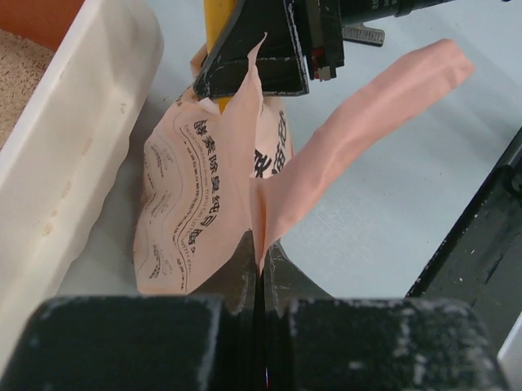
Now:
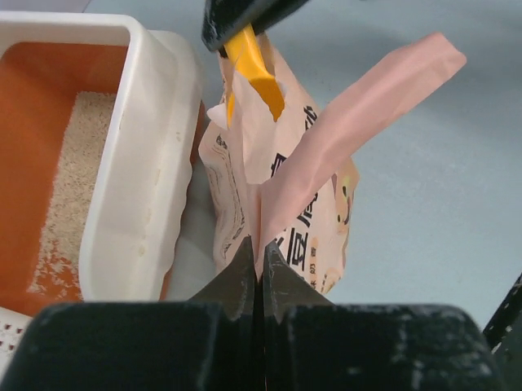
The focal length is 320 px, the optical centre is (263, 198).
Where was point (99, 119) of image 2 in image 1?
[0, 62]
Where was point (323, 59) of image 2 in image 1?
hidden
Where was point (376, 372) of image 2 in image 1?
on the gripper
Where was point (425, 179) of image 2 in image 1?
[342, 206]
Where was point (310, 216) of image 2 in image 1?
hidden
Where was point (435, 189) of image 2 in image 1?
[349, 216]
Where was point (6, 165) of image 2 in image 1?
out of view
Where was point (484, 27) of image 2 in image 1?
hidden
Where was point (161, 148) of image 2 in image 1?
[98, 116]
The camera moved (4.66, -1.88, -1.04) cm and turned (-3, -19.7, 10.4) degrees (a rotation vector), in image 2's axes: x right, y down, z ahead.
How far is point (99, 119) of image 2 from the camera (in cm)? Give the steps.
Match in image 1: (0, 62)
Lens distortion: small
With the camera's turn undone = (0, 62) rotated by (3, 19.7, -10.4) degrees = (128, 103)
Disparity in x = 128 - 99 = 29 px
Pixels from centre = 128 - 263 = -135 px
Depth = (focal length * move right - pixels from centre * move ahead) / disparity = (320 * 4.66 - (-135) * (-1.04)) / 29 = (1491.2 - 140.4) / 29 = 1350.8 / 29 = 46.6 cm
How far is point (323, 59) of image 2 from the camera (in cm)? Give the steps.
Match in image 1: hidden, so can't triangulate
Depth by eye ≈ 40.9 cm
